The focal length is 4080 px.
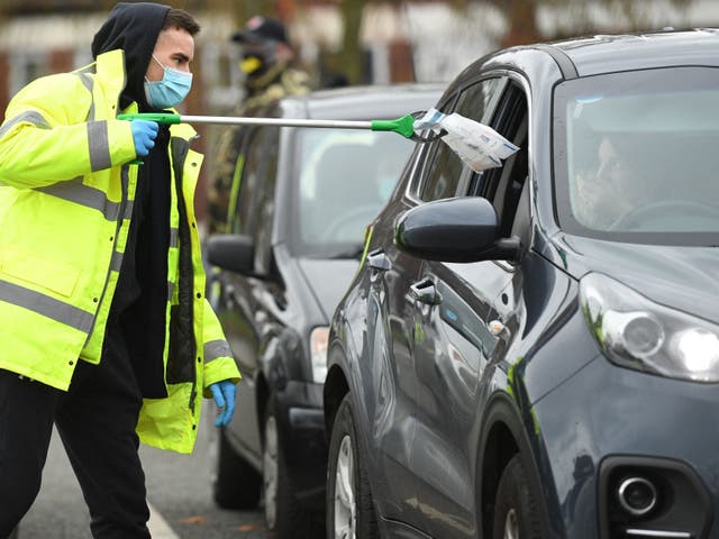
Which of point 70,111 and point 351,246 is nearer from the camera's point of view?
point 70,111

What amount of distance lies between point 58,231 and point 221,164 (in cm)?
1134

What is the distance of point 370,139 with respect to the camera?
18.3 metres

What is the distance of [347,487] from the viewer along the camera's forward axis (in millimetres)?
12484

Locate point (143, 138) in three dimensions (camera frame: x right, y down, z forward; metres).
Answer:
(-0.59, -0.36, 11.17)

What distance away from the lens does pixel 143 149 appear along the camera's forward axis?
36.6 feet

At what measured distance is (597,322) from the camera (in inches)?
336

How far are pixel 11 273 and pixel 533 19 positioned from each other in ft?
131

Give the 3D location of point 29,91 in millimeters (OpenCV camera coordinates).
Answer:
(-934, -504, 11570)

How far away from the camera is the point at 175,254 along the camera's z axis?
1232cm

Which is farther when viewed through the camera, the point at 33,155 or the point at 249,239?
the point at 249,239

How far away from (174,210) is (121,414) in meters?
0.68

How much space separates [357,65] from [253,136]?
127 ft

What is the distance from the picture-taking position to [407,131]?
39.0ft

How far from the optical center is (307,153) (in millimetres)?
18234

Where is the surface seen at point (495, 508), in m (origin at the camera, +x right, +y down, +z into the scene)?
(0.31, 0.54, 9.21)

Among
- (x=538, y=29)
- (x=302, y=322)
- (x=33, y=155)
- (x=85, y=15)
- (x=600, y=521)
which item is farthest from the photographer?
(x=85, y=15)

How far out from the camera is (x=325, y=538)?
15875 mm

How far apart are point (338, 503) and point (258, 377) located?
3.88 metres

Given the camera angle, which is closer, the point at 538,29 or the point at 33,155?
the point at 33,155

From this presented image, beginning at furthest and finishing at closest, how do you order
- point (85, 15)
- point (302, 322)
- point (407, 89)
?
point (85, 15) > point (407, 89) > point (302, 322)

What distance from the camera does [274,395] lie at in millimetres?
15719

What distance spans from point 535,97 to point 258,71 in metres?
18.2
